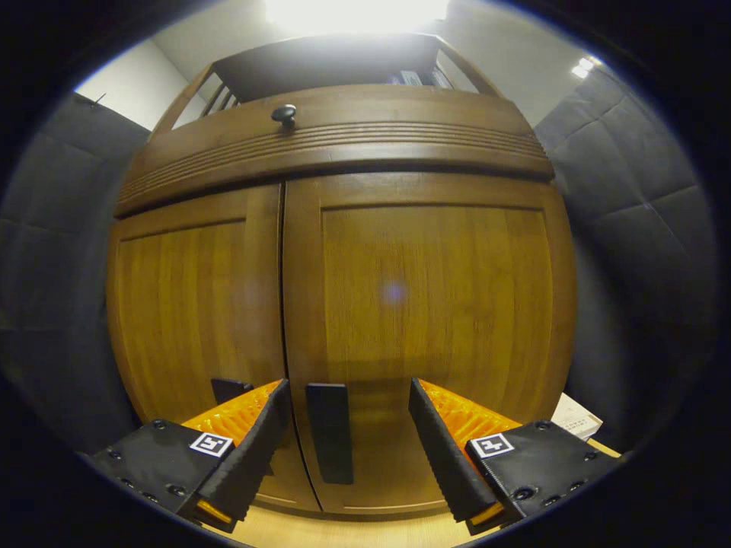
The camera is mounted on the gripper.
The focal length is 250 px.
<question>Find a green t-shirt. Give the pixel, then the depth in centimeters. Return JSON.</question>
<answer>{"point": null, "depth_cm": null}</answer>
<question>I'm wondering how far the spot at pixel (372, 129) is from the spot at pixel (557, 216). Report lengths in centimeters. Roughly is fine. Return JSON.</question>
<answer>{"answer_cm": 20}</answer>
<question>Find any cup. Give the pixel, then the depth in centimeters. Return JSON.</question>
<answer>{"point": null, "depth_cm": null}</answer>
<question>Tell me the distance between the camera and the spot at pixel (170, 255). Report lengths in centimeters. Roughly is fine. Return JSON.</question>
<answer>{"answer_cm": 18}</answer>
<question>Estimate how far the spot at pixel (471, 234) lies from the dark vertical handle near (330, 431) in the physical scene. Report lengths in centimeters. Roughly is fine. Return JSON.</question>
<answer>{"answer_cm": 21}</answer>
